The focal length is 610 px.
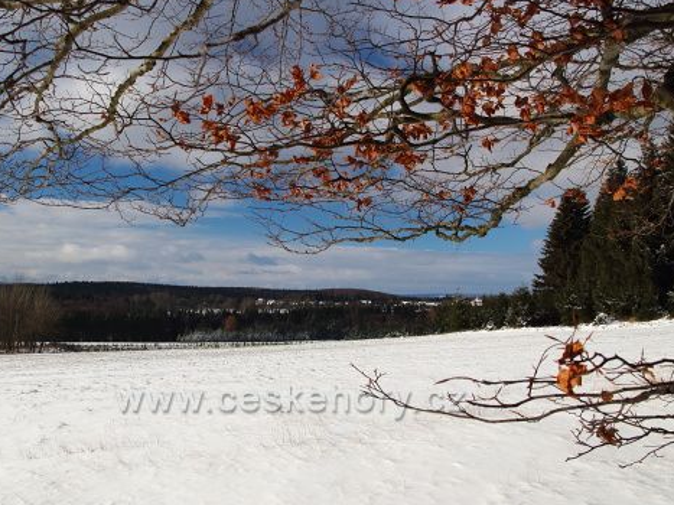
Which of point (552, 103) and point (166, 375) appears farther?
point (166, 375)

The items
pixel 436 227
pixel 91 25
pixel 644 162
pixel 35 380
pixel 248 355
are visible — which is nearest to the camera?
pixel 91 25

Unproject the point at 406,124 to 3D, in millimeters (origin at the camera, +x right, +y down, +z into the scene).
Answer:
(350, -651, 3117)

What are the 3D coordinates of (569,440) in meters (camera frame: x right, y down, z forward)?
(3.07, 2.50, 8.32)

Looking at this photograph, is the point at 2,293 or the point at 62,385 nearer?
the point at 62,385

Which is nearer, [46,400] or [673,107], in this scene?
[673,107]

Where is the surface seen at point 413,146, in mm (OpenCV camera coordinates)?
(352, -492, 2837)

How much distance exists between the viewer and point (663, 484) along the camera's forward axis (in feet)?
21.9

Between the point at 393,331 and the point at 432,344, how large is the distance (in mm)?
30854

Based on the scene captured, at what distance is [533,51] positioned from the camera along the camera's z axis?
2.60 meters

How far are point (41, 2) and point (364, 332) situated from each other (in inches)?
2784

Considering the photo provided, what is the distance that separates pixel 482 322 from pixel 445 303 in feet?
15.4

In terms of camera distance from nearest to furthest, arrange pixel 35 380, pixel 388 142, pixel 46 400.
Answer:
pixel 388 142 < pixel 46 400 < pixel 35 380

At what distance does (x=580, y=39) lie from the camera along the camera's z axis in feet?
7.65

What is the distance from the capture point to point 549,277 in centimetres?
3781

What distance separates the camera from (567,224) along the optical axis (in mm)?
36424

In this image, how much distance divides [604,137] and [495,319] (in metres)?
34.9

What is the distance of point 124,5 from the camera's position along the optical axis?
2.31 meters

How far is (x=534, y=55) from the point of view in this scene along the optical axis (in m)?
2.56

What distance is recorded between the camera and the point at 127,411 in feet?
37.3

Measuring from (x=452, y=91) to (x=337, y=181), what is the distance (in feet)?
2.76

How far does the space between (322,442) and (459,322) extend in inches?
1261

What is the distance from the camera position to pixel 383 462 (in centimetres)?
775
